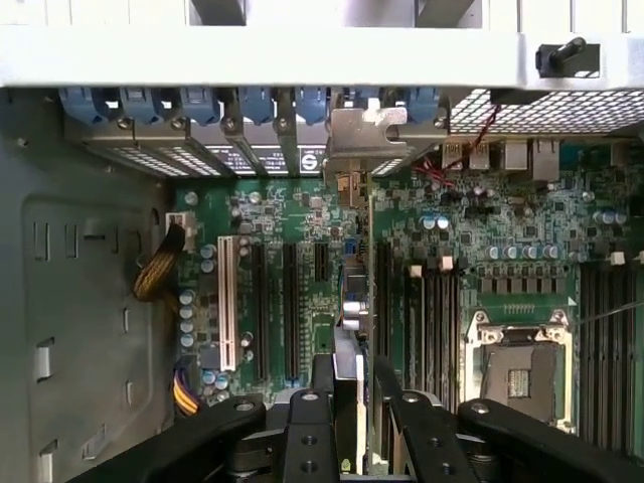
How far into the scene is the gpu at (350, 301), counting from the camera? approx. 14.4 centimeters
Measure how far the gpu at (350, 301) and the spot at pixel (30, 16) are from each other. approx. 30.3 centimeters
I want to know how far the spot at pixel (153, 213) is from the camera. approx. 24.6 centimeters
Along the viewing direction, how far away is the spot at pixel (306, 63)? approx. 11.2 centimeters
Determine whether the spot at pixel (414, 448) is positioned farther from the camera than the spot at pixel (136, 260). no
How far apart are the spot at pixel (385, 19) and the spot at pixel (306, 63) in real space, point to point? approx. 20.6 centimeters
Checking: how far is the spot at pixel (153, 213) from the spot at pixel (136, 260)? approx. 4.0 centimeters
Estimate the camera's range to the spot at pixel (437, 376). approx. 26.5 centimeters
